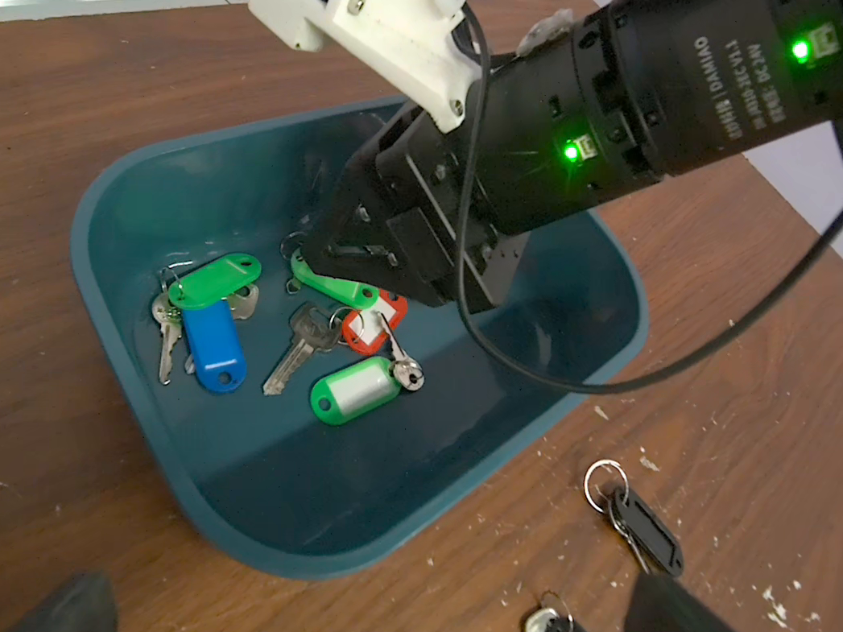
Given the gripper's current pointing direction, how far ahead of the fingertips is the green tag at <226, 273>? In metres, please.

Estimated 0.173m.

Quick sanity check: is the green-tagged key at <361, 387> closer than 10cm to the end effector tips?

no

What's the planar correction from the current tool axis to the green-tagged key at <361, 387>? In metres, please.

In gripper coordinates, pointing the fingers straight at the green-tagged key at <361, 387> calls for a shift of 0.001m to the right and 0.075m down.

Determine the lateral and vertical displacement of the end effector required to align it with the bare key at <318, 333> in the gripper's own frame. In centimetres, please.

In the end effector's frame, pointing the fingers straight at the bare key at <318, 333> calls for a shift of 2.1cm to the left and 6.1cm down.

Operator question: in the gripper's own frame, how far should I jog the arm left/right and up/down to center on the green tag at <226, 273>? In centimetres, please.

The in-plane displacement from the gripper axis to the green tag at <226, 273> amounts to 6.4cm to the left and 3.0cm down.

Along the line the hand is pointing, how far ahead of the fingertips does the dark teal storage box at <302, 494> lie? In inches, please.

About 4.2in.

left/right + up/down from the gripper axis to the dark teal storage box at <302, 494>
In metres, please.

The in-plane displacement from the gripper axis to the dark teal storage box at <302, 494> amounts to 0.025m to the left and 0.097m down.

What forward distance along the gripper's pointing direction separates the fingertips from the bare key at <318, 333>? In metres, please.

I'd say 0.171m.

